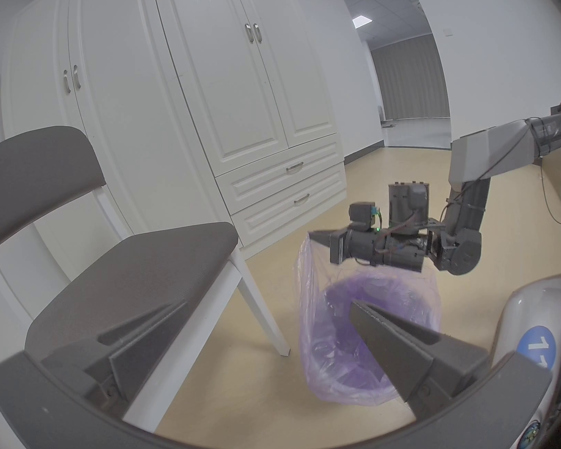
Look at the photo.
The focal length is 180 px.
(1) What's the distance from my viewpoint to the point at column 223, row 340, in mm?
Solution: 532 millimeters.
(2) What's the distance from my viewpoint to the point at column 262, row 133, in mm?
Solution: 749 millimeters.
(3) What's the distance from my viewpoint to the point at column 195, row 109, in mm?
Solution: 563 millimeters.
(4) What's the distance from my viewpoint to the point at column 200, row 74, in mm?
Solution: 521 millimeters.
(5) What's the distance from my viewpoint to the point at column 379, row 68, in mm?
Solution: 4325 millimeters.
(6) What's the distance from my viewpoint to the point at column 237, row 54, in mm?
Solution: 562 millimeters.
